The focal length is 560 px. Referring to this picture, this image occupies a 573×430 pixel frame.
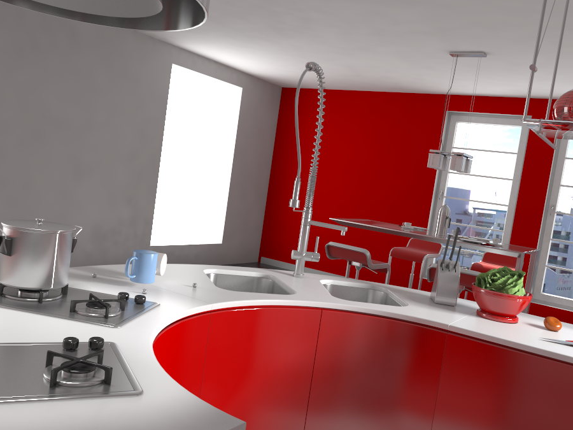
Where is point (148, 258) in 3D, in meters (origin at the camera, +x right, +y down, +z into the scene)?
(-0.45, 0.14, 1.86)

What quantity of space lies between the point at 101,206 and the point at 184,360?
4558 millimetres

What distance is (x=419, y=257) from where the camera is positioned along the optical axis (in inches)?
225

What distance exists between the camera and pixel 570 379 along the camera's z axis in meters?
1.76

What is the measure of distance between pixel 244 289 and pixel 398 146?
5221 mm

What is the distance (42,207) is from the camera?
538 cm

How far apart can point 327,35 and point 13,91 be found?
2.79m

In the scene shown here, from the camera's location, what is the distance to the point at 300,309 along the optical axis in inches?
80.0

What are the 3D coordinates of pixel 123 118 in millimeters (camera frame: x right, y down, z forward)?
(-1713, -1019, 6010)

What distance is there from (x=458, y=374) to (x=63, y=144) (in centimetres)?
462

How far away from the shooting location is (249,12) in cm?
466

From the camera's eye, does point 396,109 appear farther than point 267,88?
No

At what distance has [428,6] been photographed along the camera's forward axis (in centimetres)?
387

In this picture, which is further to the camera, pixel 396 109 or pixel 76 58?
pixel 396 109

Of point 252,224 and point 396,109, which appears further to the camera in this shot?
point 252,224

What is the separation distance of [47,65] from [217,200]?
3049mm

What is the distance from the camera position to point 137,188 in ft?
20.7

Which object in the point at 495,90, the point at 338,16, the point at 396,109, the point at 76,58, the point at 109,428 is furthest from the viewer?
the point at 396,109

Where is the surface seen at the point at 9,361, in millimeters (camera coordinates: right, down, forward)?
(-534, 283, 1097)

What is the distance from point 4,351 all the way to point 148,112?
540 centimetres

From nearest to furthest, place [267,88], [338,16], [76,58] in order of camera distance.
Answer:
[338,16] → [76,58] → [267,88]

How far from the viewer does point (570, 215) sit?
628 cm

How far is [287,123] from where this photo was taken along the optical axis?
27.0 ft
